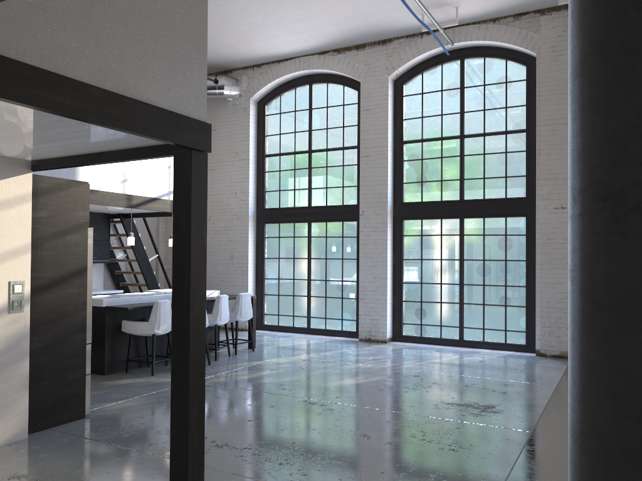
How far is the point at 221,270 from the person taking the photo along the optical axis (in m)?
11.6

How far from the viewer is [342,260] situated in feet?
34.9

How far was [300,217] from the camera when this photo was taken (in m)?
11.0

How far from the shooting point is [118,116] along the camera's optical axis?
305 centimetres

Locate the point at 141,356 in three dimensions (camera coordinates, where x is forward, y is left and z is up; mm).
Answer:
(7358, 2377, -1426)

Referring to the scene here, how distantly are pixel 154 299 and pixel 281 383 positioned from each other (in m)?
2.32

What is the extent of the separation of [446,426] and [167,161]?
594cm

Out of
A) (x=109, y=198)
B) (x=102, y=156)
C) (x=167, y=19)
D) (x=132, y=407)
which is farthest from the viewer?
(x=109, y=198)

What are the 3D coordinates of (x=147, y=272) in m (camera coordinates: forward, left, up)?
(10.69, 3.35, -0.46)

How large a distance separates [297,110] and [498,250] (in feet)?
15.9

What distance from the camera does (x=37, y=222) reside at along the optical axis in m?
4.72

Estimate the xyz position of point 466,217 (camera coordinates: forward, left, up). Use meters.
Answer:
(9.46, -2.47, 0.54)

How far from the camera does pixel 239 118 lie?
1148 cm

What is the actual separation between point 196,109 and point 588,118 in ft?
8.78

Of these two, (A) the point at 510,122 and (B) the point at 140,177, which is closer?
(B) the point at 140,177

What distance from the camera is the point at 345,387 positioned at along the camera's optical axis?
6438mm

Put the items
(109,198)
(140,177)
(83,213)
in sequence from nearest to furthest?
1. (83,213)
2. (109,198)
3. (140,177)

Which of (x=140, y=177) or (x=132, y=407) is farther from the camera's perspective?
(x=140, y=177)

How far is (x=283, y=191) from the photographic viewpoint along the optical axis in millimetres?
11306

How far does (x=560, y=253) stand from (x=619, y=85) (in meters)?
7.63

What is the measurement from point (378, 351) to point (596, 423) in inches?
299

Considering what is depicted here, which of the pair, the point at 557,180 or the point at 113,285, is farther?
the point at 113,285

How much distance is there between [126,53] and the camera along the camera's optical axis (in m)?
3.13
